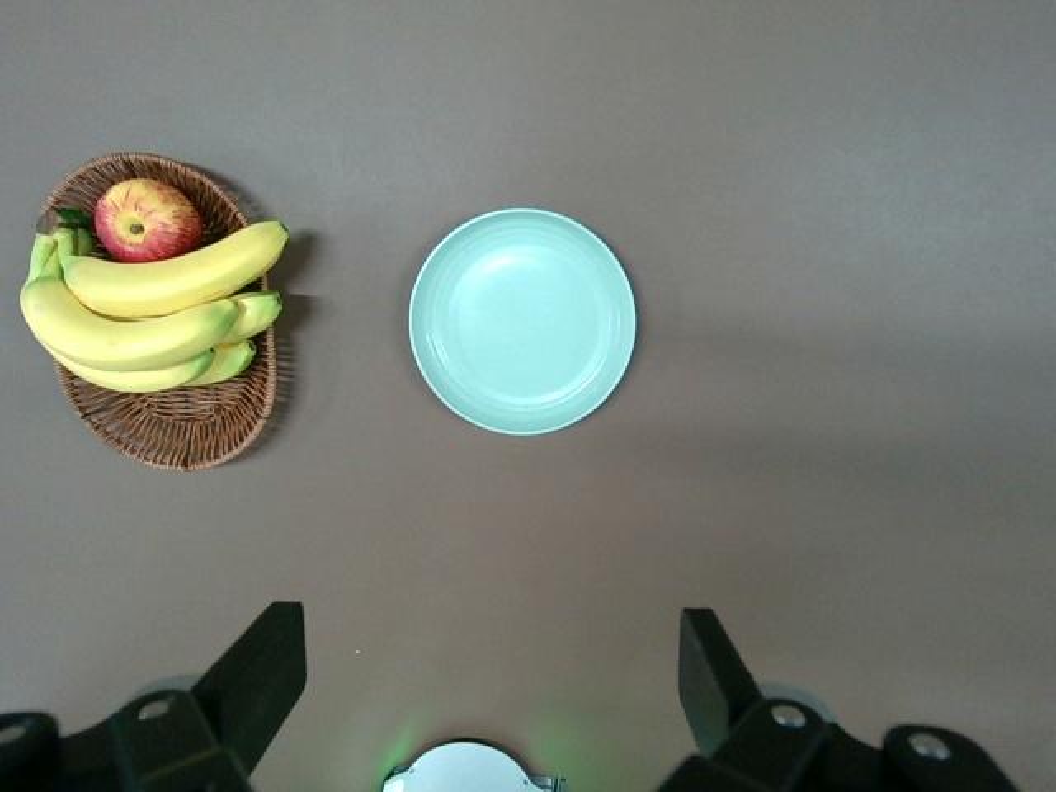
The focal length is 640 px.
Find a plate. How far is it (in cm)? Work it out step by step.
Location: (523, 320)
Edge pixels: (408, 321), (636, 321)
Size in the image = 636 - 408 = 228 px
Actual size ~ 19.9 cm
Depth = focal length * actual size / size in the image = 640 * 19.9 / 228 = 55.9 cm
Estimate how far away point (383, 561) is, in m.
0.651
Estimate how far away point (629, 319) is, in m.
0.559
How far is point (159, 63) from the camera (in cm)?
53.7
